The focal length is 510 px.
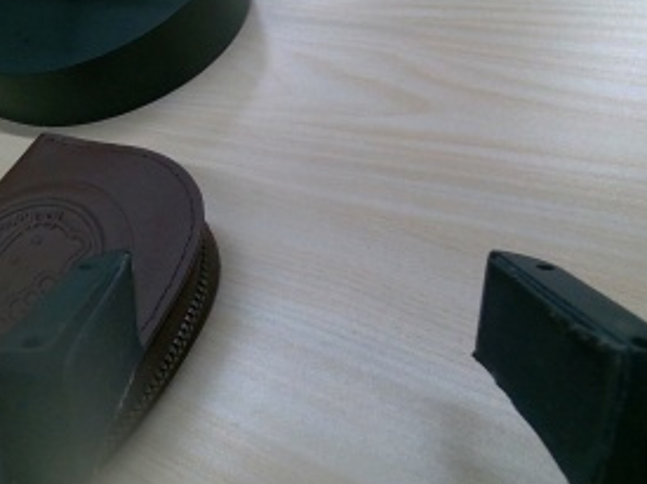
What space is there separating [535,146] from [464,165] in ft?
0.081

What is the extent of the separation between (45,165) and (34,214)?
0.070 ft

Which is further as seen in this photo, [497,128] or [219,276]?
[497,128]

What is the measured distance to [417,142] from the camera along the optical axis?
191mm

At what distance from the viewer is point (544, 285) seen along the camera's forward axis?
0.286 feet

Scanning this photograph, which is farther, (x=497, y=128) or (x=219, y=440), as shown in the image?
(x=497, y=128)

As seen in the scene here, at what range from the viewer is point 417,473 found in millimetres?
131

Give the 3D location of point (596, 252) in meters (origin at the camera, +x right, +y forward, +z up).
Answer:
(0.079, 0.160, -0.003)

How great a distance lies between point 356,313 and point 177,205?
0.063 metres

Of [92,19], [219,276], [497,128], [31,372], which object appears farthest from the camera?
[92,19]

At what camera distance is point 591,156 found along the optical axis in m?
0.179

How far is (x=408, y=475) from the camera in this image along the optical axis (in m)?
0.131

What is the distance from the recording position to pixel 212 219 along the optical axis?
7.14 inches

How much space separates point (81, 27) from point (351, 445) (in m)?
0.245

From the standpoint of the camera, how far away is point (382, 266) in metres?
0.164

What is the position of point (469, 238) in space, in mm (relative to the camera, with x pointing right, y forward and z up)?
(45, 167, 1)

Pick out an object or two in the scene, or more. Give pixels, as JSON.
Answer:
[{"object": "brown pouch", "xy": [48, 273]}]

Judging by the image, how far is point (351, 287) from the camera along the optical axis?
161 millimetres
